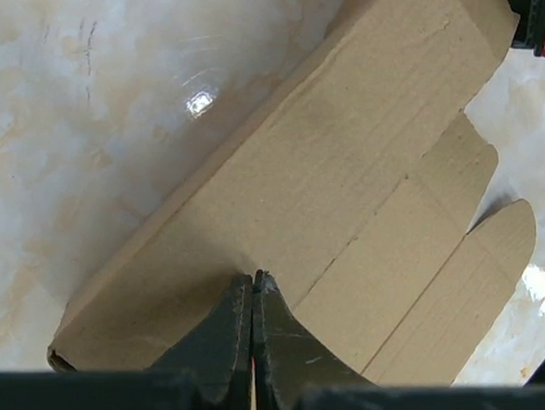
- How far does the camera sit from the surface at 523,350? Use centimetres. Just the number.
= 32.4
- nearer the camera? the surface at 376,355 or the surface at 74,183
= surface at 74,183
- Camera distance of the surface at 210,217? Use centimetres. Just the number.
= 14.4
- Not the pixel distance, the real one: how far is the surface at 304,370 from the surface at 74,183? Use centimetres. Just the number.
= 16.8
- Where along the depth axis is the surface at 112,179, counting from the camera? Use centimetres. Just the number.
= 22.2
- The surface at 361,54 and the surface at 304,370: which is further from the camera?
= surface at 361,54
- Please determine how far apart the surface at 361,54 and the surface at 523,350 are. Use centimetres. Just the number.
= 25.1
